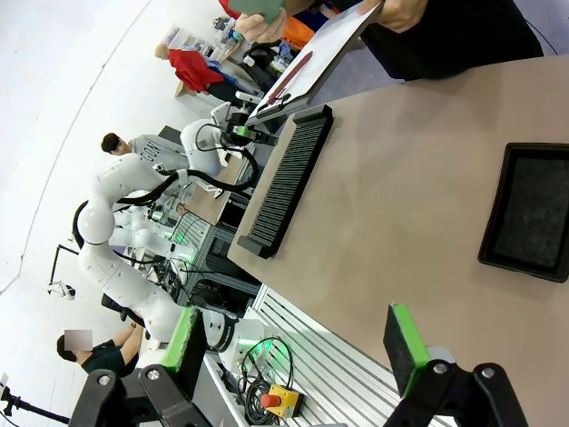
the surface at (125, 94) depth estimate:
446 cm
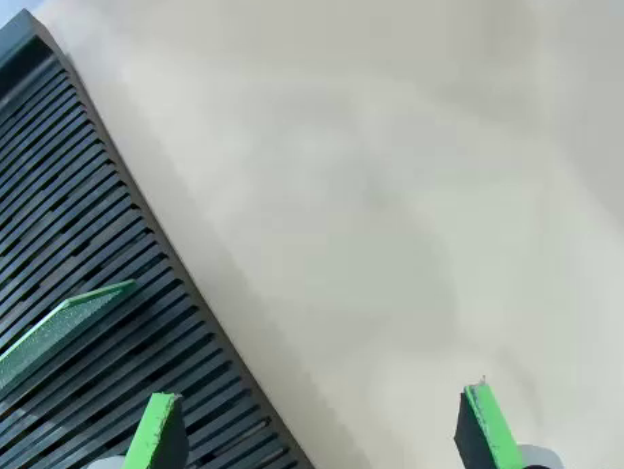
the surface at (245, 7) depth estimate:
28 cm
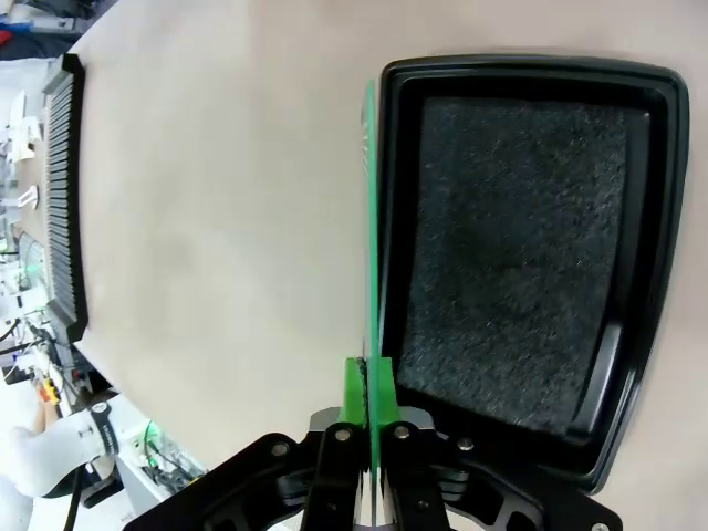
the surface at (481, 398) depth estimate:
19 cm
